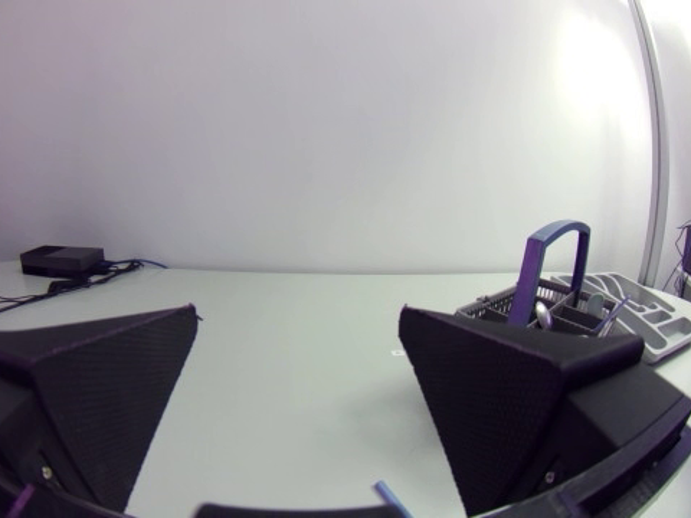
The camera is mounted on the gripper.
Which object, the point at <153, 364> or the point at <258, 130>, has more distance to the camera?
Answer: the point at <258, 130>
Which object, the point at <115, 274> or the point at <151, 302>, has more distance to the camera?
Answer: the point at <115, 274>
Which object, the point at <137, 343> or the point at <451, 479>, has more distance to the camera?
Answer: the point at <451, 479>
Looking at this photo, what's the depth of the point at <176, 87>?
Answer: 644 mm
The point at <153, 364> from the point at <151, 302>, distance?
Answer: 582 mm
